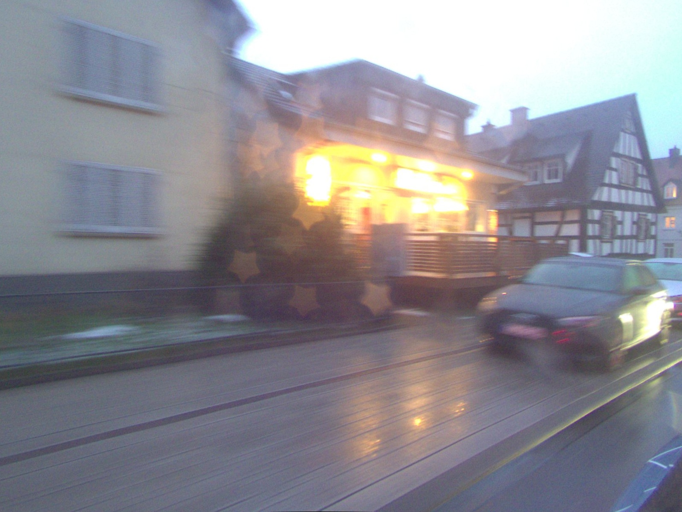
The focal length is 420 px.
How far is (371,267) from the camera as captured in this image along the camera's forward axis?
874cm

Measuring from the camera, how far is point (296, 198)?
26.3 feet

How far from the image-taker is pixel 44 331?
545 cm

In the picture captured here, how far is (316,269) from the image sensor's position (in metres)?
7.47

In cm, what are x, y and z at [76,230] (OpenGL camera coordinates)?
(-483, 45, -749)

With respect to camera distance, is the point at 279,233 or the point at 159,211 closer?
the point at 279,233

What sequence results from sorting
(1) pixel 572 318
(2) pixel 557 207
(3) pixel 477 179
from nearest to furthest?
(1) pixel 572 318
(3) pixel 477 179
(2) pixel 557 207

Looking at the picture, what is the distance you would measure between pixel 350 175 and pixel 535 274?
18.0 ft

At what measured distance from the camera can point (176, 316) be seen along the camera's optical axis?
676 cm

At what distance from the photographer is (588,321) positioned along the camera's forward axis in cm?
547

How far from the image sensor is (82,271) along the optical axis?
7.58 meters

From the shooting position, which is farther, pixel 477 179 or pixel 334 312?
pixel 477 179

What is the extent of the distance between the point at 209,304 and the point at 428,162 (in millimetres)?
7815

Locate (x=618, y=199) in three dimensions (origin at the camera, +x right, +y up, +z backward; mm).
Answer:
(12829, 2509, -20179)

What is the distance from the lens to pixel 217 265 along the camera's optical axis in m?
7.36

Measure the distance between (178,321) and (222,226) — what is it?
194cm

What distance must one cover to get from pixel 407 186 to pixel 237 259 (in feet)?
23.3

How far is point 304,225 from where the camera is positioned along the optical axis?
754cm

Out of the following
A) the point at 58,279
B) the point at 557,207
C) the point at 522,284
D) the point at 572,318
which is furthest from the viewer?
the point at 557,207

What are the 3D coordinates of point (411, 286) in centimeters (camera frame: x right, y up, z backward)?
(189, -78, -1157)

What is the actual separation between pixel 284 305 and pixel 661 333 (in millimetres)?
6305

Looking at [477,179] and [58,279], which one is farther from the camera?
[477,179]

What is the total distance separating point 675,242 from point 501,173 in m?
41.2
